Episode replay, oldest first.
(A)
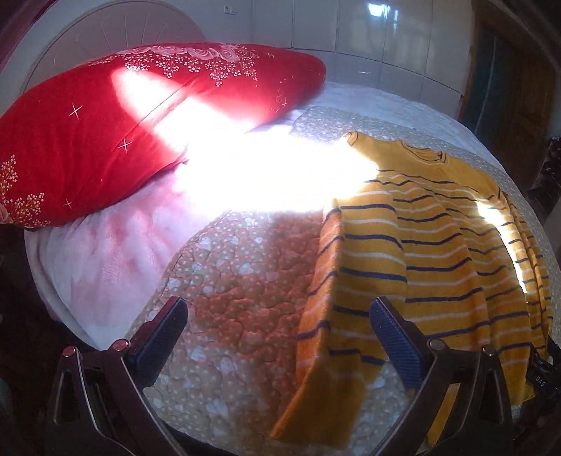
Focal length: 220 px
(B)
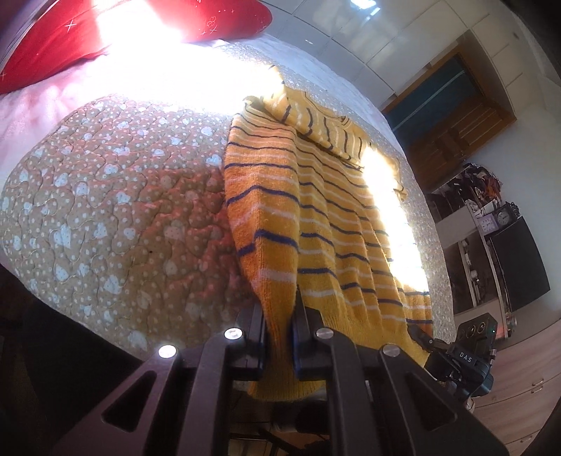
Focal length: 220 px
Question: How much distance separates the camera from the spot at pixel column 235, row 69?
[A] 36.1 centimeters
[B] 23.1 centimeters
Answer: [A]

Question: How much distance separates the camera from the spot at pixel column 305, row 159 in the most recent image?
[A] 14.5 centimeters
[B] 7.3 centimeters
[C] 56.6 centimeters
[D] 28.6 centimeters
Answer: [D]

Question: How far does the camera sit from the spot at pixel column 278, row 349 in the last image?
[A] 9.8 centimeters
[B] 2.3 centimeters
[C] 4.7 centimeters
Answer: [A]

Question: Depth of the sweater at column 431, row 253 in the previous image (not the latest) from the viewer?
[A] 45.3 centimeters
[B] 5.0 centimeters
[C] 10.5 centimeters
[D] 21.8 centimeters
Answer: [D]

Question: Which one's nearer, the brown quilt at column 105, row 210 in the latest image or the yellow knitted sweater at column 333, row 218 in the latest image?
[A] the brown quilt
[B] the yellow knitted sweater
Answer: [A]

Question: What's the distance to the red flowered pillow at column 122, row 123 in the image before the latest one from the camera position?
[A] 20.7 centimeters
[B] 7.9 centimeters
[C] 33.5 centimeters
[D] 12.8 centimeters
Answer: [A]

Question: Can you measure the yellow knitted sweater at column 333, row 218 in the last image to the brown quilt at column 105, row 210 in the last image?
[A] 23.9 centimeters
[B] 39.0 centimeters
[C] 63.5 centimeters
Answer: [A]

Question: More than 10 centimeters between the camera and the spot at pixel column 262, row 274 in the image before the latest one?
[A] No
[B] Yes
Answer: [B]

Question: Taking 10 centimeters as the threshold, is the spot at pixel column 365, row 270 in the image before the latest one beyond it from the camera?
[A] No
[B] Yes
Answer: [B]

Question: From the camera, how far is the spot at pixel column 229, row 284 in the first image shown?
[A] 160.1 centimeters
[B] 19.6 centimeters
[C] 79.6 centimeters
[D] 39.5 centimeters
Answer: [B]

